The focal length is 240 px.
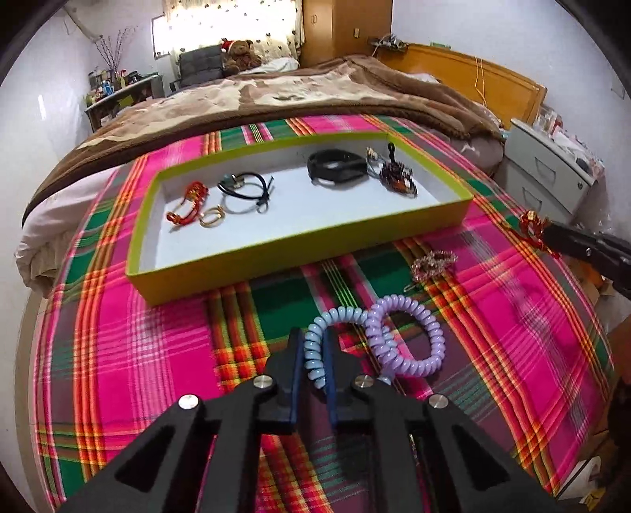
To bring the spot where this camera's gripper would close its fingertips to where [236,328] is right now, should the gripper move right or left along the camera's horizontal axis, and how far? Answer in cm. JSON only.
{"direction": "left", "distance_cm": 4.5}

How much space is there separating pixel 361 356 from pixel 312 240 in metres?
0.074

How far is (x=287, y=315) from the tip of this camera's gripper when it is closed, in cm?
2.1

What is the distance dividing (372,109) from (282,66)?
1937 mm

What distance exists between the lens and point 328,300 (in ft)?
0.496

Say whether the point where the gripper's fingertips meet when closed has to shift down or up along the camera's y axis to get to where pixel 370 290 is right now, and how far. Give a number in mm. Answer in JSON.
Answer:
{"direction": "up", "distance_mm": 22}

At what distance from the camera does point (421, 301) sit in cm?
15.1

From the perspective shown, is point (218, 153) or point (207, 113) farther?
point (207, 113)

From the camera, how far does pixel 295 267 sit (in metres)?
0.166

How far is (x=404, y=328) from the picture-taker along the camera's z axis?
139mm

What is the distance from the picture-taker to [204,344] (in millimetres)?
129

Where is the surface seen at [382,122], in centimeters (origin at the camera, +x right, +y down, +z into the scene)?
(13.0, -27.1, 37.0)

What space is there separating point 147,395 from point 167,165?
0.990 ft

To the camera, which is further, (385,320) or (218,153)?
(218,153)

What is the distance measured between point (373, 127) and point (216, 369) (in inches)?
16.11

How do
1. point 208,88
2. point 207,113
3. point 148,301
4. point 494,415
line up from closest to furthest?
1. point 494,415
2. point 148,301
3. point 207,113
4. point 208,88

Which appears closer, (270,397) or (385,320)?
(270,397)

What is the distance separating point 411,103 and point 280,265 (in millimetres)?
708

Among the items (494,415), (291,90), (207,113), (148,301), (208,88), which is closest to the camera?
(494,415)

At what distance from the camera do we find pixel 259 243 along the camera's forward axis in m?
0.133

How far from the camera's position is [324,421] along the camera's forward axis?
10.6 centimetres

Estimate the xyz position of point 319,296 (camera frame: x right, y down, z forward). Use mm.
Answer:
(5, 16, 153)

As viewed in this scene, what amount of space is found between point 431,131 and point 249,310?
0.704m

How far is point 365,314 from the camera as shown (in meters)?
0.132

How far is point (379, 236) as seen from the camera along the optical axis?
0.552 ft

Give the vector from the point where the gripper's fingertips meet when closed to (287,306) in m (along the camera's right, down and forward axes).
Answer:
(-0.015, -0.013, 0.017)

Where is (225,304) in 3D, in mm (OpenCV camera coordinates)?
(-55, 21, 146)
